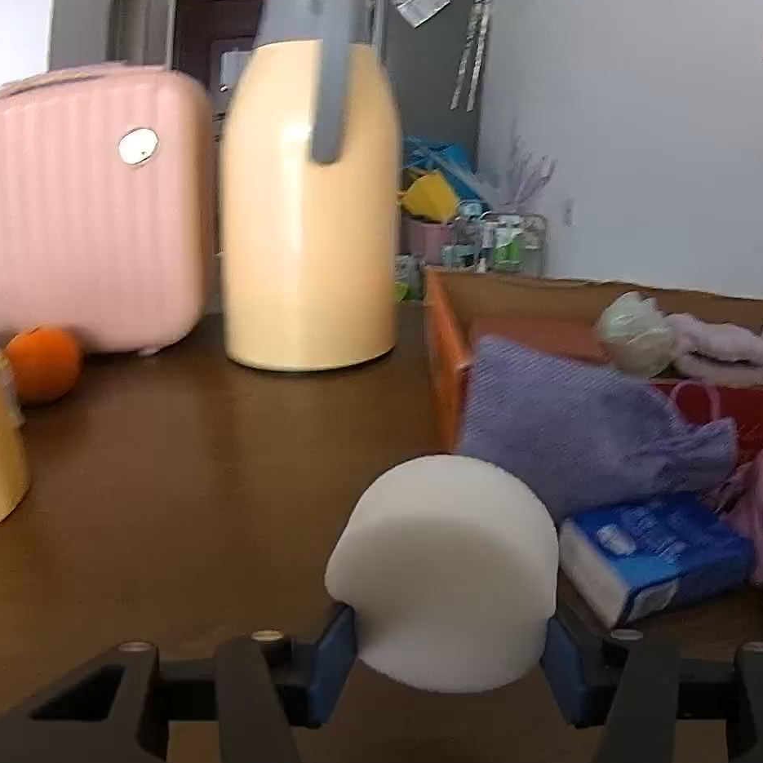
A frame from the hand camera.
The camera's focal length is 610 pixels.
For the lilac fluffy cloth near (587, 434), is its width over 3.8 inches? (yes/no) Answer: no
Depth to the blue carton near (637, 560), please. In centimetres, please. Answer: 23.6 centimetres
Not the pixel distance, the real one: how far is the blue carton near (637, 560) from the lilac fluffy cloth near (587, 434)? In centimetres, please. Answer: 5.6 centimetres
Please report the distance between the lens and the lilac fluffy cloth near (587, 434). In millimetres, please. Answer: 251 millimetres
